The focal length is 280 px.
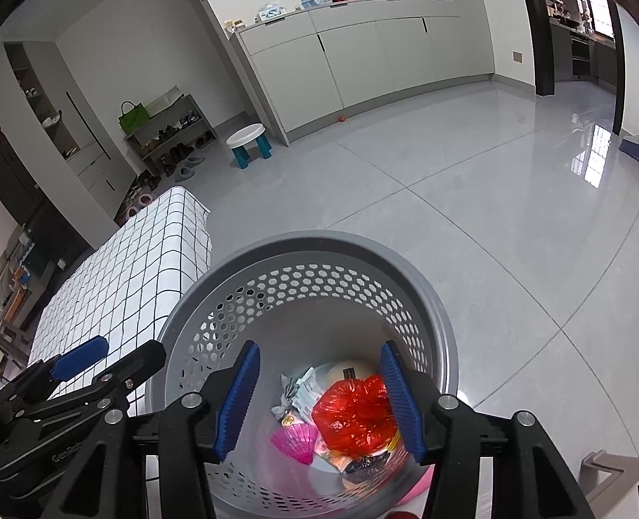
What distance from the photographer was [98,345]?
159 millimetres

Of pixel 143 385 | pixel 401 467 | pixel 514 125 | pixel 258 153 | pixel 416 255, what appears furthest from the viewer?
pixel 258 153

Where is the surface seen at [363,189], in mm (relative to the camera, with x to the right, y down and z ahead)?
(179, -289, 1091)

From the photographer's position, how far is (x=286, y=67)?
130.5 cm

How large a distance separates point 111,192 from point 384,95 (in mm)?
2377

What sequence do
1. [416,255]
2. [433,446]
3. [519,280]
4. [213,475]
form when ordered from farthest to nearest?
[416,255] > [519,280] > [213,475] > [433,446]

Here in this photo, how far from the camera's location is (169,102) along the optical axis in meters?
2.040

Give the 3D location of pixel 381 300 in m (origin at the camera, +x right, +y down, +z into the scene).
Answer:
(0.060, 0.040, 0.262)

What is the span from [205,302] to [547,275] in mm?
837

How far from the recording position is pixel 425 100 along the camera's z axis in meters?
1.619

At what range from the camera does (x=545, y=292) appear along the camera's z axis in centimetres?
55.9

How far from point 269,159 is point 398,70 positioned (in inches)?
43.23

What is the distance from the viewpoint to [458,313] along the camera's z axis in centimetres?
62.5

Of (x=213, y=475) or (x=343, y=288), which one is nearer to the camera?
(x=213, y=475)

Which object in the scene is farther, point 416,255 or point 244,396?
point 416,255

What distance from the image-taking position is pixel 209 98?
2432 mm

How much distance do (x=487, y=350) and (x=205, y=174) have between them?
2.021 meters

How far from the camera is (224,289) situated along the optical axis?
0.924 ft

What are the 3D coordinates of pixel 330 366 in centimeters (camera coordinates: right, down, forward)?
(1.7, 17.2, 41.8)

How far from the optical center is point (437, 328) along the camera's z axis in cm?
16.5

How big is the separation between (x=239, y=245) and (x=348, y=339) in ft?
2.853

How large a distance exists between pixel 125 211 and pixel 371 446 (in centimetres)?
251.9

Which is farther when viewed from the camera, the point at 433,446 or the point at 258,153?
the point at 258,153
